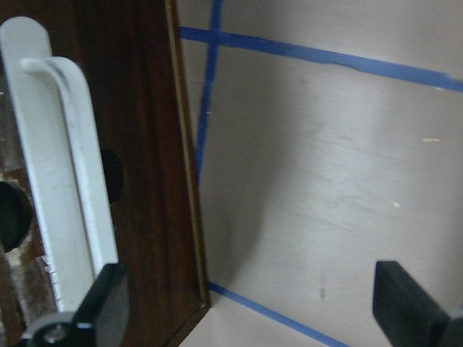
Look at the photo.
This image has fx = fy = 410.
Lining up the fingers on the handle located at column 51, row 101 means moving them 10.4 cm left and 6.2 cm up.
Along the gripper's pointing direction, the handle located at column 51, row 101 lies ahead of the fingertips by 7.6 cm.
